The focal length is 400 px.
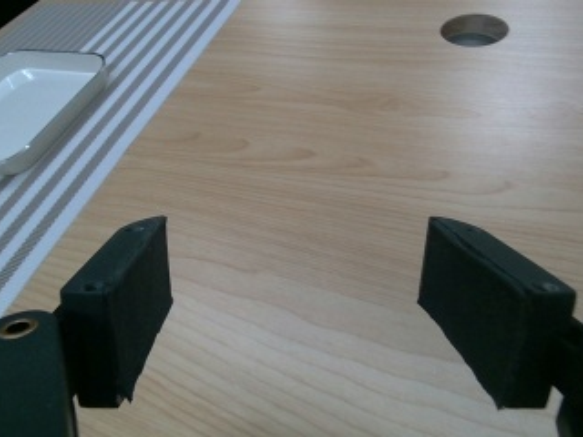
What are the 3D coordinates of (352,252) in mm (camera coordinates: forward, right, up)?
(220, 33, -18)

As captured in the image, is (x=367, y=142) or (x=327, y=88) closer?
(x=367, y=142)

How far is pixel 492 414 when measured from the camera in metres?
0.167

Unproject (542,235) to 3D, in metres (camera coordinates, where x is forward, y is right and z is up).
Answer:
(0.212, 0.128, -0.009)

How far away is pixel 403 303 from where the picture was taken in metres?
0.199

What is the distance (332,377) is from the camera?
0.596ft

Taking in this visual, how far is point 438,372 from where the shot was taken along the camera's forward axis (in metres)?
0.178

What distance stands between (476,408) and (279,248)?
119 mm

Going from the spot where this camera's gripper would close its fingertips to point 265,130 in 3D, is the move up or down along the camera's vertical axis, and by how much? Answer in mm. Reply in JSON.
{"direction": "up", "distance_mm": 71}

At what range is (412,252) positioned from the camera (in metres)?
0.216

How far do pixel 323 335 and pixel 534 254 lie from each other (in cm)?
11.4

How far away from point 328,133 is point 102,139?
182mm

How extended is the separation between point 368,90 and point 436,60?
6.0 cm

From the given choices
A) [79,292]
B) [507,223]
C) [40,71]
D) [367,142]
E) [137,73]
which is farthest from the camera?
[40,71]

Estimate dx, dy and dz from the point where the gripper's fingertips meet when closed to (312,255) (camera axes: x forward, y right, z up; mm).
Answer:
(109, 10, -14)

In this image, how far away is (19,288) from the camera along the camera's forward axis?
9.14 inches

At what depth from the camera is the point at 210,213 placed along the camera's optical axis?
0.249 m

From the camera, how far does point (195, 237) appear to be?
23.9 cm

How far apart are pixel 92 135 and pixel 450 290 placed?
0.312 meters

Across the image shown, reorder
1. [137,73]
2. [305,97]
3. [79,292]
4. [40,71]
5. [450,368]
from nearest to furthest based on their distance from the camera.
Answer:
[79,292]
[450,368]
[305,97]
[137,73]
[40,71]

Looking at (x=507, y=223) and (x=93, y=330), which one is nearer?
(x=93, y=330)

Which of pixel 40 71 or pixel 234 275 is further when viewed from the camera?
pixel 40 71

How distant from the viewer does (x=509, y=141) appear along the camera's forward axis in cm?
25.3

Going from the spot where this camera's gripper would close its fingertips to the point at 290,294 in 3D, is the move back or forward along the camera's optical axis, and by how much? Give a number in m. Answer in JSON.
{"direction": "forward", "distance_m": 0.097}

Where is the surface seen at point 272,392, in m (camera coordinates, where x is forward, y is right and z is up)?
(0.180, -0.009, -0.080)

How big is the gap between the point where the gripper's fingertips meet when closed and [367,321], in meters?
0.100

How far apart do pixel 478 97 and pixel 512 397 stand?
252mm
